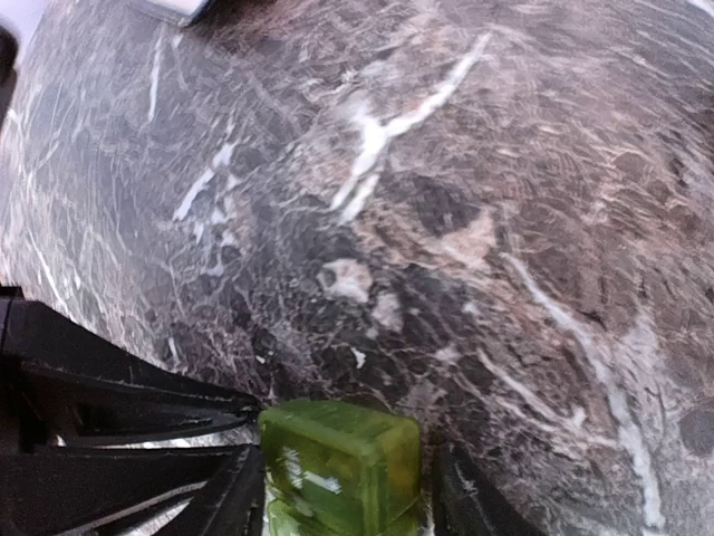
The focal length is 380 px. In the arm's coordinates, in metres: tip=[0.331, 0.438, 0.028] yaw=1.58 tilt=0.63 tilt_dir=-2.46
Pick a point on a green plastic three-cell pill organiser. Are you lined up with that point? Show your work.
Green plastic three-cell pill organiser: pixel (343, 462)
Where the gripper would land, going straight down: (347, 463)
Error right in the image ≈ 0.004 m
Error up in the image ≈ 0.006 m
Image right, in the arm's axes = (cos(yaw), sin(yaw)) = (cos(1.58), sin(1.58)) = (-0.009, 1.000)
Image up, in the arm's axes = (-sin(yaw), cos(yaw)) = (-1.000, -0.009)
Move = error right × image right + error up × image up = 0.004 × (-0.009, 1.000) + 0.006 × (-1.000, -0.009) = (-0.006, 0.004) m
Goal = tip + move = (0.331, 0.438) + (-0.006, 0.004) = (0.325, 0.442) m
Length of the move = √((-0.006)² + 0.004²) = 0.007 m
Lined up (within 0.02 m)? 0.007 < 0.02, so yes
